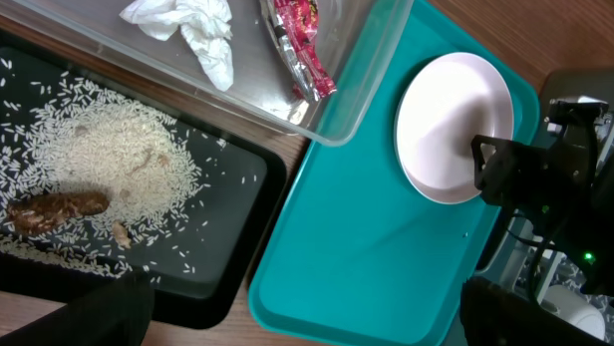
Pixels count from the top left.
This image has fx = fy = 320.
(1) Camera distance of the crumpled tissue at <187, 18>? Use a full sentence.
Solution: The distance between the camera and the crumpled tissue at <187, 18> comes out to 0.256m.
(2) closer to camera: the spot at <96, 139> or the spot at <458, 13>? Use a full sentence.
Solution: When the spot at <96, 139> and the spot at <458, 13> are compared by distance to the camera, the closer is the spot at <96, 139>.
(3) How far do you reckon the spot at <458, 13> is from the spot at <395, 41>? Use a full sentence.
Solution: The Euclidean distance from the spot at <458, 13> to the spot at <395, 41> measures 0.207m.
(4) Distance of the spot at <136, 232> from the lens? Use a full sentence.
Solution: The camera sees the spot at <136, 232> at a depth of 0.307m.
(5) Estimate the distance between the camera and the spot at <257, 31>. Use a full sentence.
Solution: From the lens, the spot at <257, 31> is about 0.317m away.
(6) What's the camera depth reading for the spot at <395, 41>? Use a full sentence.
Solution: The spot at <395, 41> has a depth from the camera of 0.259m.
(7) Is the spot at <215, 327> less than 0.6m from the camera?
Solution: Yep.
